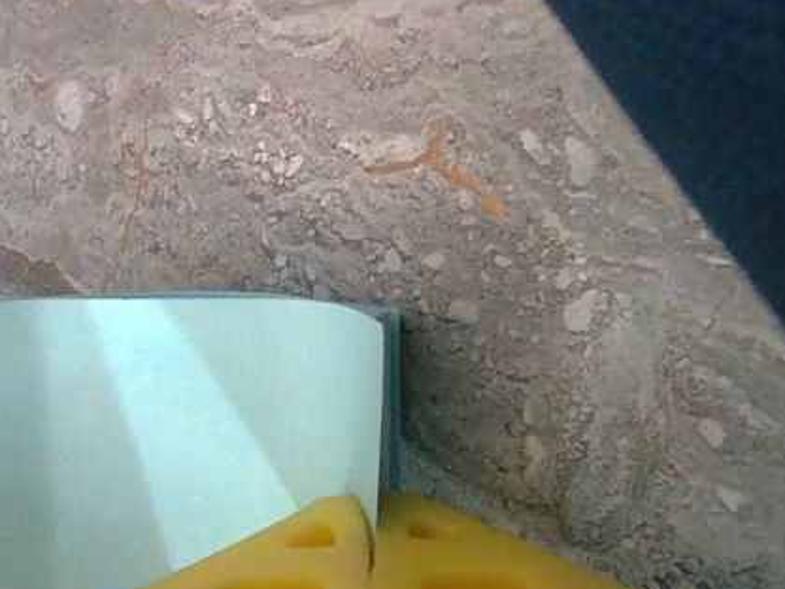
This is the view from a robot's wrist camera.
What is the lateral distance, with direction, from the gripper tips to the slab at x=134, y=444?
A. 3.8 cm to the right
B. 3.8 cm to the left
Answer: B
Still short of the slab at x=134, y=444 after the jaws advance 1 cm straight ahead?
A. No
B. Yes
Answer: B
